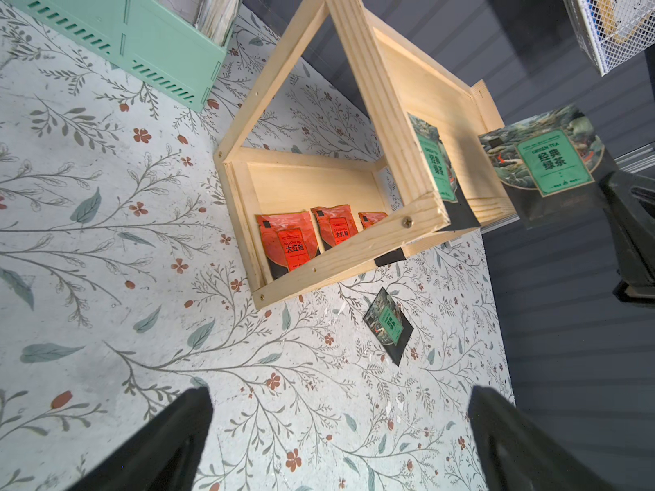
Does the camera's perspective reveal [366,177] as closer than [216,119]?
No

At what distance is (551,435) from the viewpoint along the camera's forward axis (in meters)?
0.596

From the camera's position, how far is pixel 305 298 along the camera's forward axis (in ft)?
1.162

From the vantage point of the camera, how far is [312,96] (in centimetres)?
51.0

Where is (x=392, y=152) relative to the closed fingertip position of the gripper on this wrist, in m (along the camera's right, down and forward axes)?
(0.036, -0.103, 0.069)

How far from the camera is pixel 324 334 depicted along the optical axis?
355mm

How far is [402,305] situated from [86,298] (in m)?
0.413

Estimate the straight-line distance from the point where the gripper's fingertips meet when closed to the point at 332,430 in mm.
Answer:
267

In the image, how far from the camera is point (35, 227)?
0.725 ft

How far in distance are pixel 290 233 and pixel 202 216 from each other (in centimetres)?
9.9

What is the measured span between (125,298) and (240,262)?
0.108 m

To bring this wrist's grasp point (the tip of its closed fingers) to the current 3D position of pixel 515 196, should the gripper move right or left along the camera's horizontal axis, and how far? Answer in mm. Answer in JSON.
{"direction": "right", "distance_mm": 144}

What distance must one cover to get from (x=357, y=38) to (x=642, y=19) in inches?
18.76

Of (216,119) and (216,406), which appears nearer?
(216,406)

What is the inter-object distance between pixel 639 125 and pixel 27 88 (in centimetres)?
103.6

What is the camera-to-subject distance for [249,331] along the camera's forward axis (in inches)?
11.65

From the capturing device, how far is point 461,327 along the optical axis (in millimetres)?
580

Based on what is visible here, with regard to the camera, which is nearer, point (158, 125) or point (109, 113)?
point (109, 113)

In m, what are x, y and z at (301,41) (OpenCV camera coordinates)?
(-0.019, -0.140, 0.201)

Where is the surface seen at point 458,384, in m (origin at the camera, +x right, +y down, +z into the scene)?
(0.244, 0.241, 0.503)

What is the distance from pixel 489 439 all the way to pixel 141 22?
0.379m

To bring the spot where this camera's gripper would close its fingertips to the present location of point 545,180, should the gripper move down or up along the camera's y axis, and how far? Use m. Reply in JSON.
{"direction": "up", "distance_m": 0.097}

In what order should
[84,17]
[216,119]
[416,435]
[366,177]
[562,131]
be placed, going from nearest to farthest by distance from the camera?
1. [562,131]
2. [84,17]
3. [216,119]
4. [416,435]
5. [366,177]

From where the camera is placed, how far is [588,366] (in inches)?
23.21

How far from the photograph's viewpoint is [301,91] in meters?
0.494

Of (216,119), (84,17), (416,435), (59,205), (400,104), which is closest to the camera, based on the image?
(400,104)

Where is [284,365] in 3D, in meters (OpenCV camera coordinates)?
(-0.047, 0.125, 0.308)
